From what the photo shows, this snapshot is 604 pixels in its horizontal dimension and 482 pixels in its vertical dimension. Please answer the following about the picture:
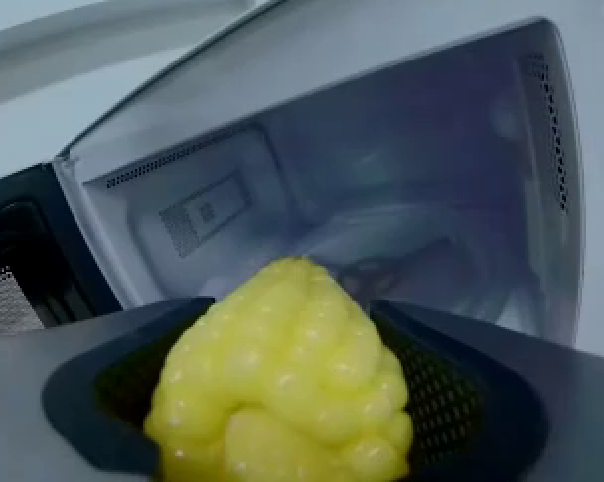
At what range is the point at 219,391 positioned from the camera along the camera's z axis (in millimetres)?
73

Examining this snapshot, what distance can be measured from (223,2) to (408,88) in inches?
42.06

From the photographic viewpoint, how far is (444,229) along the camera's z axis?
30.4 centimetres

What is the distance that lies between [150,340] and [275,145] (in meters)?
0.380

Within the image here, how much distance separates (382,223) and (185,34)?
1.032 meters

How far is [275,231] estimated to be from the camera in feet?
1.401

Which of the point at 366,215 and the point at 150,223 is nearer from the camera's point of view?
the point at 150,223

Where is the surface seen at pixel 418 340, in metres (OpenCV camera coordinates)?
(0.030, 0.027, 0.077)

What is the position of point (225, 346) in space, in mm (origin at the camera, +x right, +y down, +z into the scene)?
(-20, 28, 79)

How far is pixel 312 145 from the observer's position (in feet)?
1.300

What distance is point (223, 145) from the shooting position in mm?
343

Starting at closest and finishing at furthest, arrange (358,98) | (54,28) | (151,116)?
(151,116) < (358,98) < (54,28)

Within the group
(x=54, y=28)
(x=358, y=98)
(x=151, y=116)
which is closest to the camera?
(x=151, y=116)

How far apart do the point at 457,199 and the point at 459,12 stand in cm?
31.0

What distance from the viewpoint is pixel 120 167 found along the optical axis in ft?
0.538

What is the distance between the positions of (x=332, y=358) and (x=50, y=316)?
253mm

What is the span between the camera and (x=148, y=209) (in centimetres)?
26.4

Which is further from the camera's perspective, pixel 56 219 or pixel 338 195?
pixel 338 195

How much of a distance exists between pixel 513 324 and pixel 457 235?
12.5 centimetres

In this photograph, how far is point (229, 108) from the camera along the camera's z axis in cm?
10.3

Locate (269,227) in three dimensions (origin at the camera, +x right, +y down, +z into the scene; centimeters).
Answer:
(-4.6, -1.9, 42.4)

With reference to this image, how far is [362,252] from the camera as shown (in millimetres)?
334
